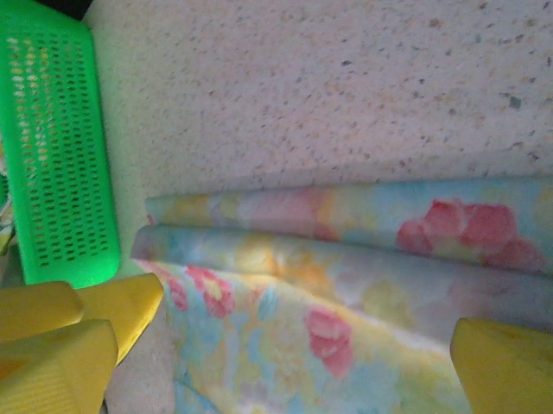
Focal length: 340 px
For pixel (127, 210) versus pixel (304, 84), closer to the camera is pixel (304, 84).
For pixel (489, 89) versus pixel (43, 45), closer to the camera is pixel (489, 89).
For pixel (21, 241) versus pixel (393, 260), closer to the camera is pixel (393, 260).
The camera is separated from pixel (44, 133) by 13.1 in.
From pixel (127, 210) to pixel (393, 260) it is 12.7 in.
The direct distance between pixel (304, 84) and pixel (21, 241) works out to 11.7 in.
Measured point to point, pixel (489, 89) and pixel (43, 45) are 15.8 in apart.
